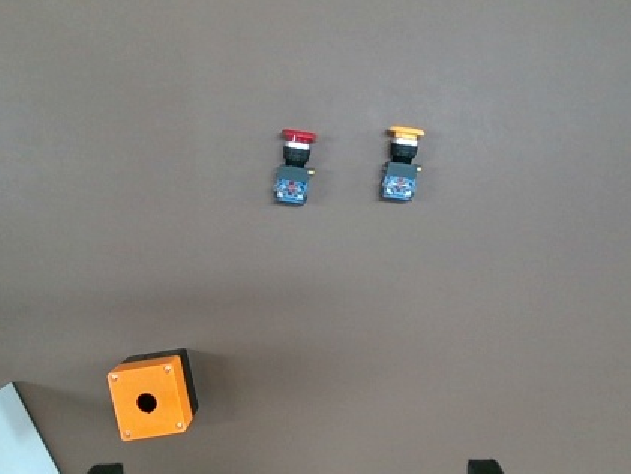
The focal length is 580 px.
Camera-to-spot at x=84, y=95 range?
0.654 m

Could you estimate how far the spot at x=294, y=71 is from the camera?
0.643 m

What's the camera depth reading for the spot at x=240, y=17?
0.639 m

